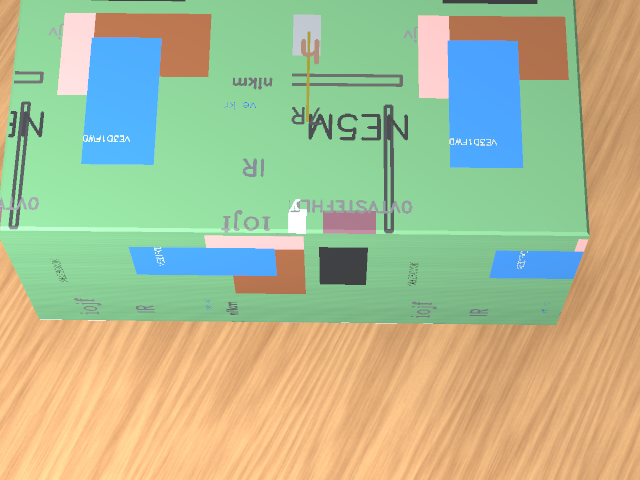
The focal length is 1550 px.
Question: Find the depth of the spot at (67, 455).
Answer: ~18.0 inches

Question: How far back from the lens is the spot at (471, 321)?
Answer: ~18.5 inches

Question: Say the depth of the spot at (164, 271).
Answer: ~17.2 inches

